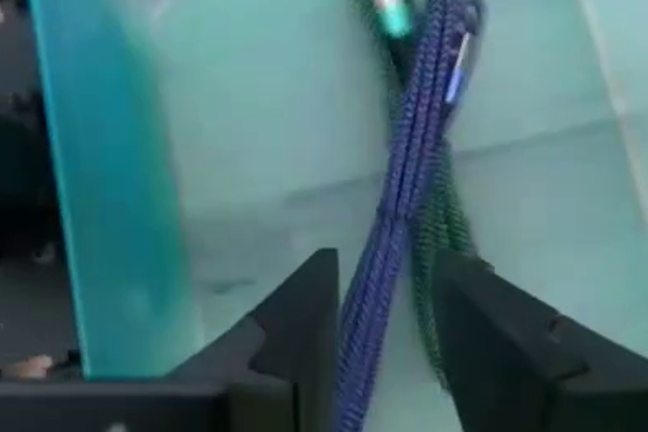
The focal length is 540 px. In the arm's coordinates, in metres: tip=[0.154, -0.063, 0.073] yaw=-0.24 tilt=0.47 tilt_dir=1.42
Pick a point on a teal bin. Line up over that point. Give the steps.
Teal bin: pixel (630, 180)
Where the gripper would land: (382, 265)
Error right in the image: about 0.092 m
Error up in the image: about 0.030 m
Image right, in the arm's axes = (cos(yaw), sin(yaw)) = (cos(-0.24), sin(-0.24)) = (0.971, -0.238)
Image up, in the arm's axes = (-sin(yaw), cos(yaw)) = (0.238, 0.971)
Move = error right * image right + error up * image up = 0.092 * (0.971, -0.238) + 0.030 * (0.238, 0.971) = (0.096, 0.007) m
New position = tip + move = (0.154, -0.063) + (0.096, 0.007) = (0.250, -0.056) m
Distance to move = sqrt(0.096^2 + 0.007^2) = 0.096 m
Lined up to begin with (within 0.02 m)? 0.096 >= 0.02, so no
